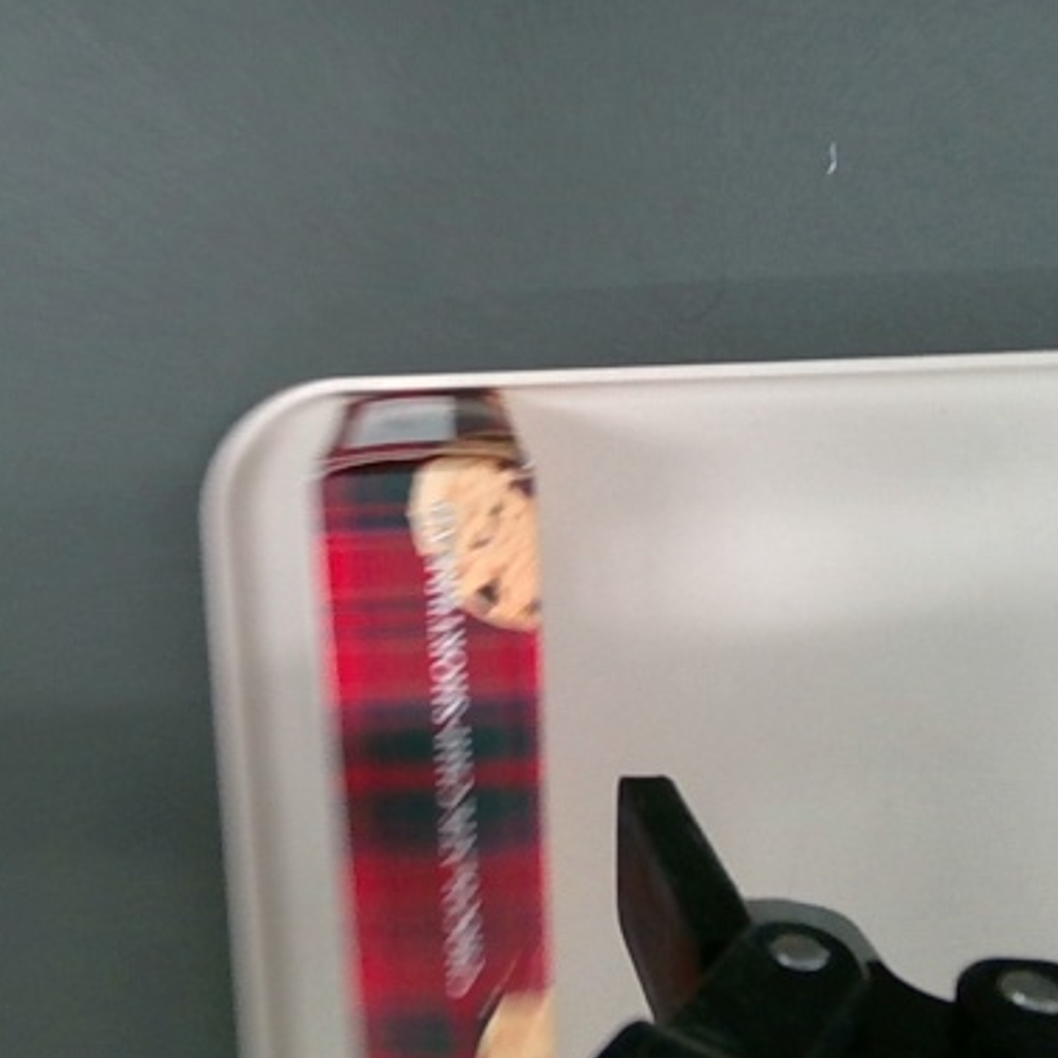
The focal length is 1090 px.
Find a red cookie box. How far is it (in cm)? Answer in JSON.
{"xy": [436, 789], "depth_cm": 19.5}
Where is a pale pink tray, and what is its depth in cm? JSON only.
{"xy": [871, 593], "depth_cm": 26.4}
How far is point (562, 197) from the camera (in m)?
0.253
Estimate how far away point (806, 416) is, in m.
0.258
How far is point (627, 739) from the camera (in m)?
0.272
